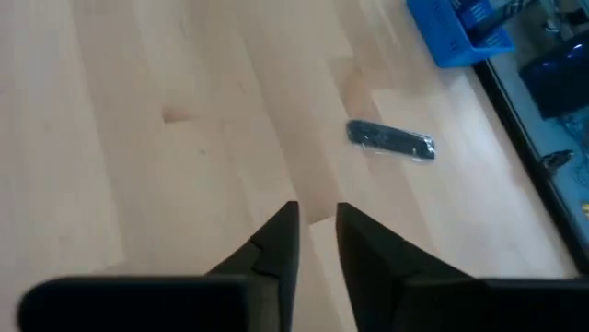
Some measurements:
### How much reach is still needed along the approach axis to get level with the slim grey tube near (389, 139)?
about 9.3 inches

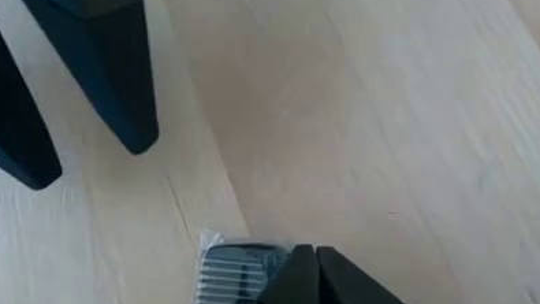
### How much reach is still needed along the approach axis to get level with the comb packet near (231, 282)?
about 0.6 inches

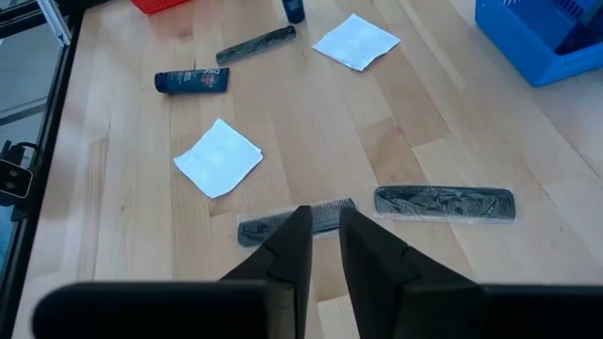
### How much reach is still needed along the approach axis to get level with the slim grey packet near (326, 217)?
about 7.2 inches

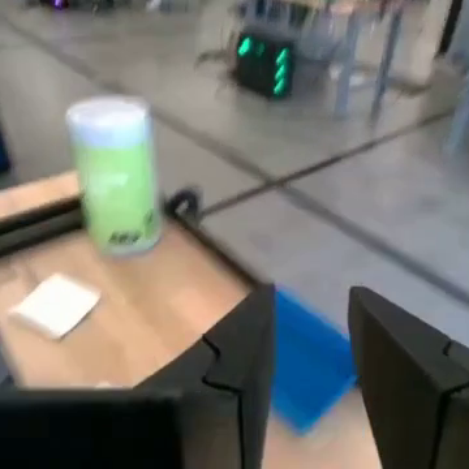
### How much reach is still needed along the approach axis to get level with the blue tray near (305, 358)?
about 13.4 inches

